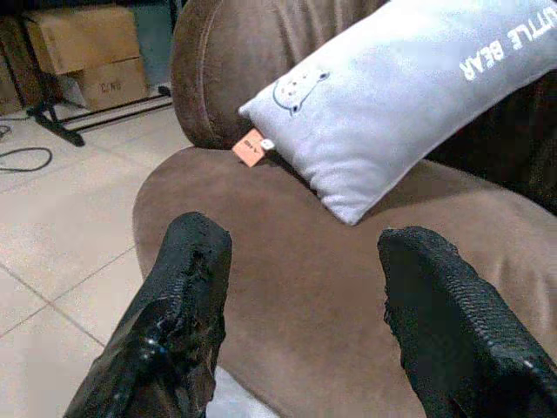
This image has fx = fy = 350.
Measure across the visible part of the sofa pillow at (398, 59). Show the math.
Actual span ~ 20.9 cm
Opposite edges: (366, 18), (454, 132)
Span in pixels = sqrt((454 - 366)**2 + (132 - 18)**2) = 144 px
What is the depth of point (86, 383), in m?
0.054
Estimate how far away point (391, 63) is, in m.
0.443
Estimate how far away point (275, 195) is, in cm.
47.3
